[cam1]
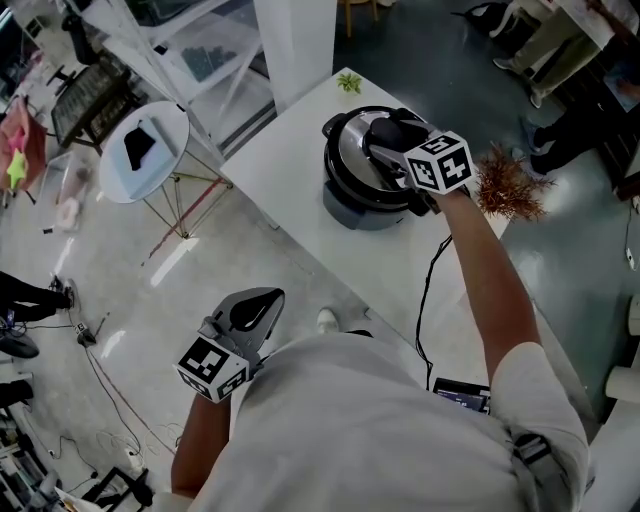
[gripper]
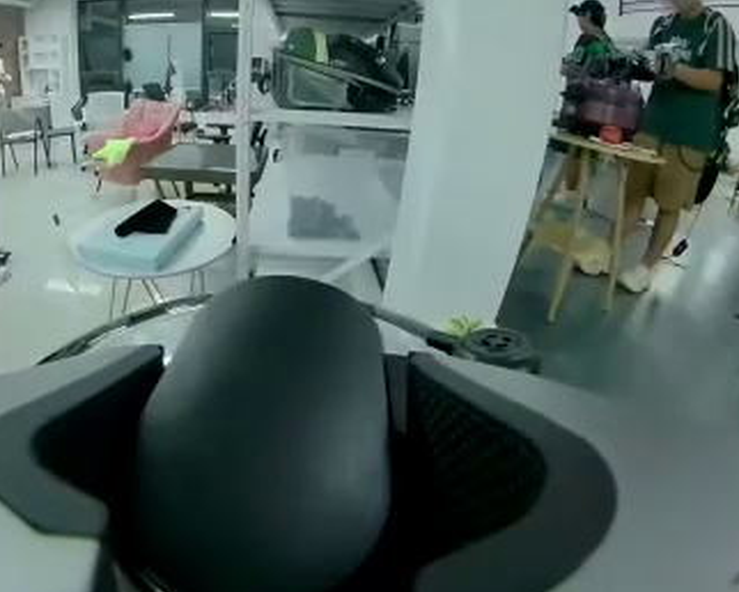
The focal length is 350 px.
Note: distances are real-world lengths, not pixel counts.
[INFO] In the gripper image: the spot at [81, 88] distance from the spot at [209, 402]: 624 cm
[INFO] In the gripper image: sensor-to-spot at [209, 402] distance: 9 cm
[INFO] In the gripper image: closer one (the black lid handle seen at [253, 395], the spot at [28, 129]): the black lid handle seen at [253, 395]
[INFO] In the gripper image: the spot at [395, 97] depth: 96 cm
